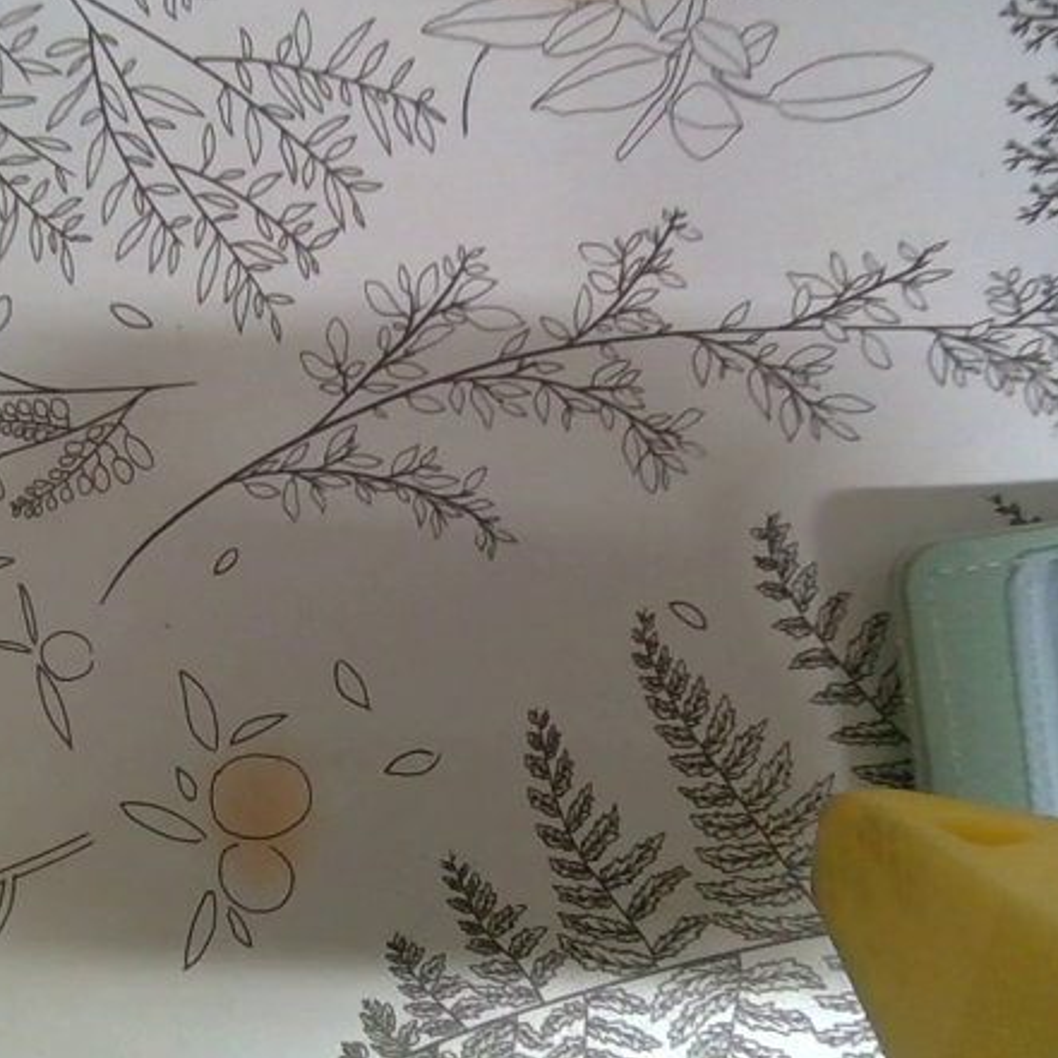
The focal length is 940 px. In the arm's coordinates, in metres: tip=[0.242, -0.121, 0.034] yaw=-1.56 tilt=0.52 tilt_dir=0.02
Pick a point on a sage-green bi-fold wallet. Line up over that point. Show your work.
Sage-green bi-fold wallet: pixel (1028, 627)
Spot straight below the gripper: (421, 774)
Error right in the image ≈ 0.068 m
Error up in the image ≈ 0.018 m
Image right, in the arm's axes = (cos(yaw), sin(yaw)) = (cos(-1.56), sin(-1.56)) = (0.011, -1.000)
Image up, in the arm's axes = (-sin(yaw), cos(yaw)) = (1.000, 0.011)
Move = error right · image right + error up · image up = 0.068 · (0.011, -1.000) + 0.018 · (1.000, 0.011) = (0.019, -0.068) m
Target = tip + move = (0.242, -0.121) + (0.019, -0.068) = (0.261, -0.189) m
Distance to move = √(0.019² + (-0.068)²) = 0.071 m
Lined up already (within 0.02 m)? 0.071 ≥ 0.02, so no
